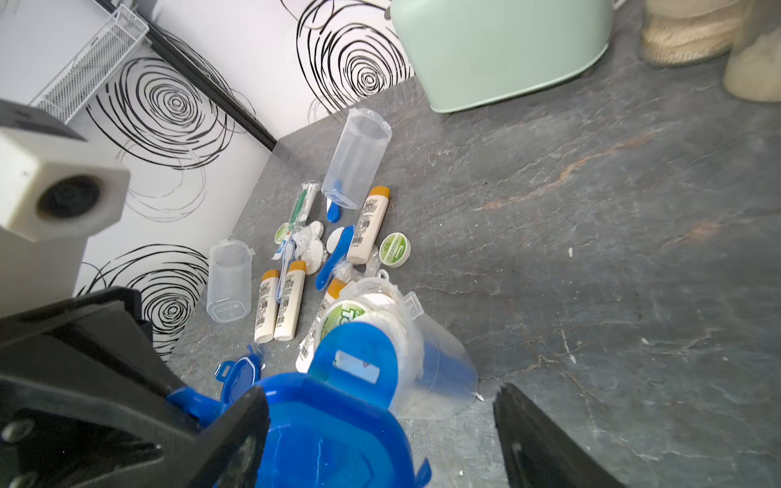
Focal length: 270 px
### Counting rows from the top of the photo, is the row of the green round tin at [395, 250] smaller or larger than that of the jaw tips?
smaller

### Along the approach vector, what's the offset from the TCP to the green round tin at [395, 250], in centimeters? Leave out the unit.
26.2

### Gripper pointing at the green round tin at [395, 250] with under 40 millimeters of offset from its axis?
no

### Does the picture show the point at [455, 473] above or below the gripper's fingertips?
below

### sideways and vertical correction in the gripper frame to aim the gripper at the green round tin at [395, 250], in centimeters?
right: 1.4 and down: 8.4

